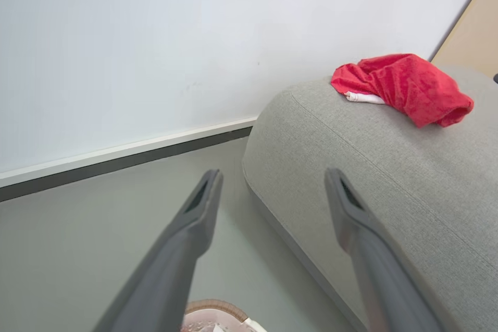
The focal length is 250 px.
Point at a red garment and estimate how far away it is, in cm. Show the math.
Location: (399, 77)
Edge pixels: (395, 108), (418, 56)
Span in the image = √((418 − 395)² + (108 − 56)²) = 57 px
Actual span ≈ 8.9 cm
Depth = focal length × actual span ÷ span in the image = 250 × 8.9 ÷ 57 = 39.0 cm
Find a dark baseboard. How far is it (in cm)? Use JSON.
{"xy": [102, 169], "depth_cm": 59.9}
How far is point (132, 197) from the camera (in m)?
0.586
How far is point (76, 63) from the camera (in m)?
0.430
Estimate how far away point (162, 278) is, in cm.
6.2
